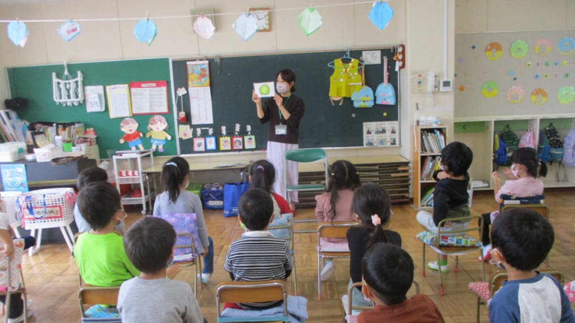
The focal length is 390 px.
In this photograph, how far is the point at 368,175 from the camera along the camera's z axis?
4695 millimetres

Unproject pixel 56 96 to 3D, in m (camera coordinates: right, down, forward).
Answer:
(-3.00, -0.84, 5.02)

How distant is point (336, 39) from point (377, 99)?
93 cm

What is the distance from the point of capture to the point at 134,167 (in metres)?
5.19

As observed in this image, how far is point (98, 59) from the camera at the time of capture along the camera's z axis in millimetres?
5008

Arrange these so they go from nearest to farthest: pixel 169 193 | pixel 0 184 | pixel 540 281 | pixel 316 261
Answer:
pixel 540 281, pixel 169 193, pixel 316 261, pixel 0 184

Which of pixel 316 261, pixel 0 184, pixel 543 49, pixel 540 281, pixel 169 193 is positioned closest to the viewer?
pixel 540 281

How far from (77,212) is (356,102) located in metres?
3.48

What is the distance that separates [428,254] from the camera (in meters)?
3.29

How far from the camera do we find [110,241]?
69.5 inches

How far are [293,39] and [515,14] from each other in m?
2.79

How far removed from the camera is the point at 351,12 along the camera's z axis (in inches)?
192

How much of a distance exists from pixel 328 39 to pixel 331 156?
151 cm

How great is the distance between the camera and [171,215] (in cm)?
250

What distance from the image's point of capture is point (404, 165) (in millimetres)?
4734

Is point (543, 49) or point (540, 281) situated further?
point (543, 49)

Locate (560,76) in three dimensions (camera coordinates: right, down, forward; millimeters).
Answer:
(3433, -1077, 4875)

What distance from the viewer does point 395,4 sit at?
4.76 meters

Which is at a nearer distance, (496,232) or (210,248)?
(496,232)

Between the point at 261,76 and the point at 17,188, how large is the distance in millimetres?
2967

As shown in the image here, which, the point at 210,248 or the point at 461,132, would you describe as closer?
the point at 210,248

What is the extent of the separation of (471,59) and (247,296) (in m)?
4.53

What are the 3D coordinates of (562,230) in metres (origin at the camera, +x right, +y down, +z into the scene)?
(2.62, 0.66, 3.70)
